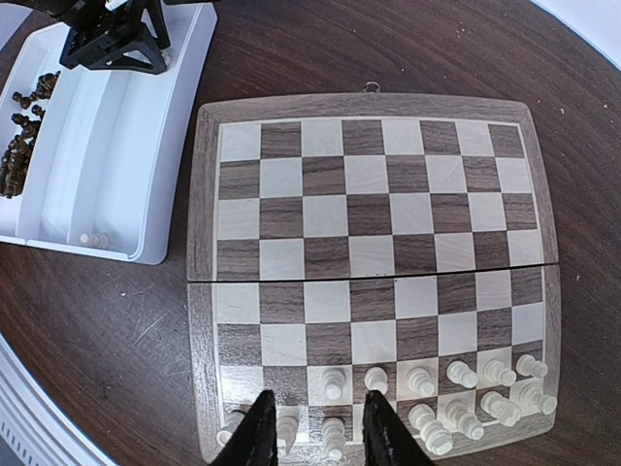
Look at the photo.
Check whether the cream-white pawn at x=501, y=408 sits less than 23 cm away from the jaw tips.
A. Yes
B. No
A.
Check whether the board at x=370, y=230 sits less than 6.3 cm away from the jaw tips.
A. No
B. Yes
A.
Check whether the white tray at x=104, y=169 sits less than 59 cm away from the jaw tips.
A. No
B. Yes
B.
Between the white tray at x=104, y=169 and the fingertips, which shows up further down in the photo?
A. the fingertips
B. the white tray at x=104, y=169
A.
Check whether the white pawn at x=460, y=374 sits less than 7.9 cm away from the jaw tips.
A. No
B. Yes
A.
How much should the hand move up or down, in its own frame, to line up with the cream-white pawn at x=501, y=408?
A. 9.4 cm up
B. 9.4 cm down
B.
